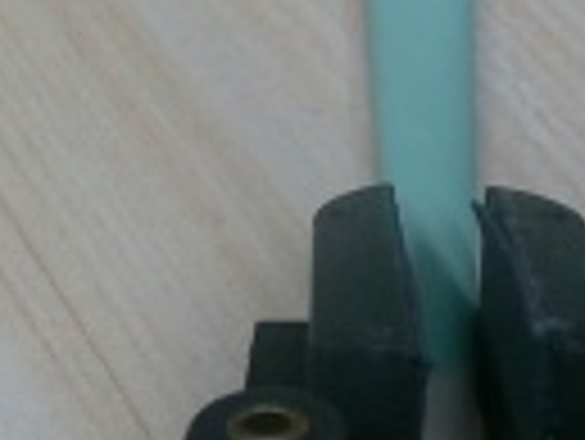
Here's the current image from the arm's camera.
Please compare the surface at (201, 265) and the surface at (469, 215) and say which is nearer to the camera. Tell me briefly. The surface at (469, 215) is nearer.
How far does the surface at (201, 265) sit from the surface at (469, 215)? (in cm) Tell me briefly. Best guess: 3.6 cm.
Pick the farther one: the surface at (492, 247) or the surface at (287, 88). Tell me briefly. My answer is the surface at (287, 88).
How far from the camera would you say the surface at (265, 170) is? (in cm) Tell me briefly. About 12.4 cm from the camera.
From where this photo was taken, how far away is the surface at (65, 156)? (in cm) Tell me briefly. Looks like 12.7 cm.
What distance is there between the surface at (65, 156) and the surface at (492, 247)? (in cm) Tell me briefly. Somewhere around 6.2 cm.
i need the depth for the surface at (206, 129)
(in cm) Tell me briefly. Roughly 12.7 cm.
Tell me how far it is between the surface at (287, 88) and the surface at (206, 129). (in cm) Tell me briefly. The distance is about 1.2 cm.
